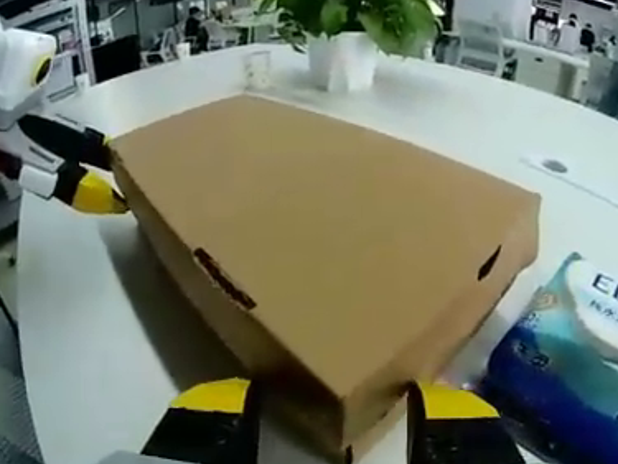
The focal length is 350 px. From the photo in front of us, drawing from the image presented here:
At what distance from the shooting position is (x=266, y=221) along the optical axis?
144 mm

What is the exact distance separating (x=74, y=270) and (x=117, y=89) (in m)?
0.956

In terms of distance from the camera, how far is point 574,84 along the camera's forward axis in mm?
2205

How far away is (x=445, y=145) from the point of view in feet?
1.431

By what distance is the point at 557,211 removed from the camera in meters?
0.301

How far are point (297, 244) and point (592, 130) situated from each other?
745 mm

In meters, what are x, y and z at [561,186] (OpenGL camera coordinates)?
(0.306, 0.054, -0.343)

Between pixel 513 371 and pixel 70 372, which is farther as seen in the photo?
pixel 70 372

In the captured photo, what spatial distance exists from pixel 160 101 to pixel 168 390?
72.1cm

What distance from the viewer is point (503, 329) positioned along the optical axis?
0.196 meters

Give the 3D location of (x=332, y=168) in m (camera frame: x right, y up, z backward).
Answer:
(0.012, 0.033, -0.178)

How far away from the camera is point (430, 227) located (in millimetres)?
133

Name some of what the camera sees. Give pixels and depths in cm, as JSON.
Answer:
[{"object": "closed brown cardboard shoe box", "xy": [317, 234], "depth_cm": 13.5}, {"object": "potted plant", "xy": [346, 12], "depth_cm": 50.5}]

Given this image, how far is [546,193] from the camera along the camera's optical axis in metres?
0.331

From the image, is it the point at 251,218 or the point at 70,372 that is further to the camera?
the point at 70,372

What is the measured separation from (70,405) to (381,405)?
19.1cm

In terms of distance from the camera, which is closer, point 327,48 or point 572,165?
point 572,165

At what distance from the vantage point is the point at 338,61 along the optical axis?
2.059ft
